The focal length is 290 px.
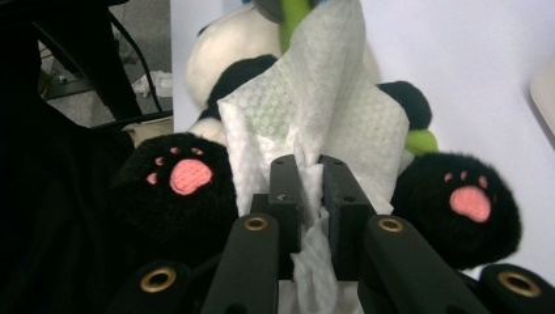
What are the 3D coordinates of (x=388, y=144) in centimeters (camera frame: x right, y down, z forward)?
(4.5, -0.5, 11.6)

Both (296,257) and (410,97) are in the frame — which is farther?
(410,97)

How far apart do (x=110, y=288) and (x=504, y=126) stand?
0.42m

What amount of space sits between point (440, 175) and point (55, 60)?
5.585 feet

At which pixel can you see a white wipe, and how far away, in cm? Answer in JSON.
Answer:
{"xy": [321, 98], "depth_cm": 10.4}

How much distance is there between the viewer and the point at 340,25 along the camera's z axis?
0.303 ft

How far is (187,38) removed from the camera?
13.50 inches

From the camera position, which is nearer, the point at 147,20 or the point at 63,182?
the point at 63,182

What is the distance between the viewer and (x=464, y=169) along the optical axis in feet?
0.35

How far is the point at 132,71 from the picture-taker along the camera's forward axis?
126.0 cm

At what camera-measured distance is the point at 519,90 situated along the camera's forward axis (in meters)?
0.27

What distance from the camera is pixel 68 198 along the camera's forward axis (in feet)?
1.01

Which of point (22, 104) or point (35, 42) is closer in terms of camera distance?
point (22, 104)

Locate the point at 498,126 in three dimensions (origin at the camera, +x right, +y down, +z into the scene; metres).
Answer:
(0.199, -0.028, 0.254)

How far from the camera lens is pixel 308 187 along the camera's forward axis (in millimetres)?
106

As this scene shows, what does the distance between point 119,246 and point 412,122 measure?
1.068ft

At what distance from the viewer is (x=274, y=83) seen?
0.417 feet

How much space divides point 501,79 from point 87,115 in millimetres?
1363
